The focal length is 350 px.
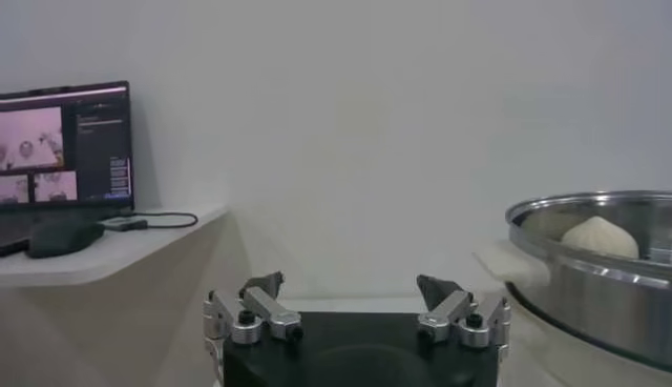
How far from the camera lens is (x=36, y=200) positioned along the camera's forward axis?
28.13 inches

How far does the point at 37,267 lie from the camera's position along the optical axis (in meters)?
0.391

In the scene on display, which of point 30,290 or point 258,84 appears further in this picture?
point 30,290

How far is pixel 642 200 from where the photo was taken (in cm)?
41.8

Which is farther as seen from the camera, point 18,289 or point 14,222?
point 18,289

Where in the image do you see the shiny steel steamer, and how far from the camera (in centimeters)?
(588, 268), 26.0 centimeters

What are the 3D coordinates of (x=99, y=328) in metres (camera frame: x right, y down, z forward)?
(-0.563, 0.314, 0.806)

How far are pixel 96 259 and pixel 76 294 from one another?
1.763 ft

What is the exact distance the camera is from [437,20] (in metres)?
0.611

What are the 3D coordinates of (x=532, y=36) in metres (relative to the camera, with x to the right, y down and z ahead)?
(0.337, -0.273, 0.590)

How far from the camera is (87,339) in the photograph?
0.817 m

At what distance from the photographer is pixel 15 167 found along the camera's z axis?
28.54 inches

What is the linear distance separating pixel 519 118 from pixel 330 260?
17.24 inches

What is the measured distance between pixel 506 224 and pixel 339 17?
0.490m

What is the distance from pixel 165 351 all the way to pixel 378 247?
0.554m

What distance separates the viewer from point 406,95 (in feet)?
2.080

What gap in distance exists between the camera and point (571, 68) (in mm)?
587
